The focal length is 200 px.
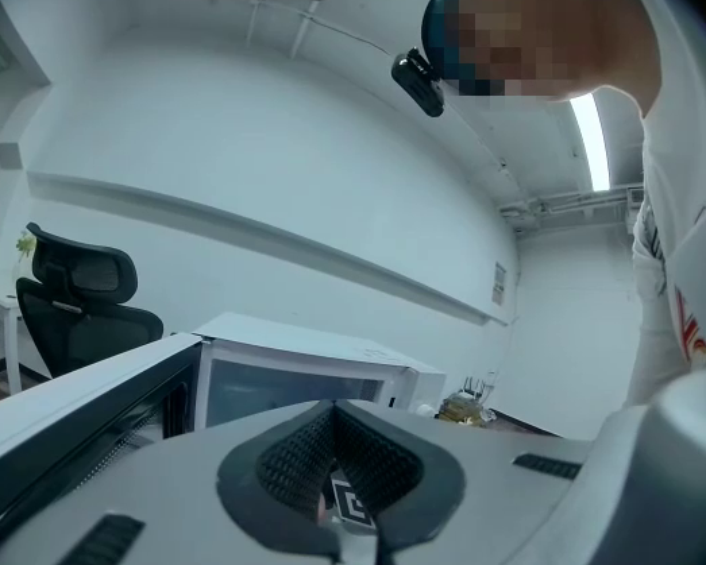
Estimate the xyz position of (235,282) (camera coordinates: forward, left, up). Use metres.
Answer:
(1.175, 0.746, 0.011)

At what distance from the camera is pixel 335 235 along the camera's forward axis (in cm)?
138.1

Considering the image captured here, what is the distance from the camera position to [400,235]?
5.454 ft

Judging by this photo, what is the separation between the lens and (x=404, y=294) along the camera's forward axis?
186.3cm

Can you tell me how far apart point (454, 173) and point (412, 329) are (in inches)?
70.97

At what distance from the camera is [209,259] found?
1.098 meters

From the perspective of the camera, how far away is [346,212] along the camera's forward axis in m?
1.425

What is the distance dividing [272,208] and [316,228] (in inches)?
12.26

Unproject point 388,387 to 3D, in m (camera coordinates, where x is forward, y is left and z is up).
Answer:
(0.334, -0.066, -0.186)

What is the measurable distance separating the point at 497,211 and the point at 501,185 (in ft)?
1.519

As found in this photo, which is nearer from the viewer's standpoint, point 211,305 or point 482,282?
point 211,305

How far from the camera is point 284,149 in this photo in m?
1.212

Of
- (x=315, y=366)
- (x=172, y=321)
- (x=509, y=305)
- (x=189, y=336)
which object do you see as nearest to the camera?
(x=189, y=336)

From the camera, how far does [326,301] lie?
58.30 inches

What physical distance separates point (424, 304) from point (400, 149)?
1.486m

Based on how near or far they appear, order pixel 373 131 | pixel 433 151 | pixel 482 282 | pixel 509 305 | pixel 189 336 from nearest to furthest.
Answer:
pixel 189 336
pixel 373 131
pixel 433 151
pixel 482 282
pixel 509 305

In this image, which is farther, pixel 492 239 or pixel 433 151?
pixel 492 239

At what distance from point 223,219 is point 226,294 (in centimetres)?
49.3

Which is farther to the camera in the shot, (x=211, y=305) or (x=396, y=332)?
(x=396, y=332)

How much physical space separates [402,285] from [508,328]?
7.541 feet

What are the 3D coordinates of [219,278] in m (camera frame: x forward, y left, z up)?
(1.124, 0.835, 0.039)

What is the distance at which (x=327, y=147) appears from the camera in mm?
1364

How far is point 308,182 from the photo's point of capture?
50.92 inches
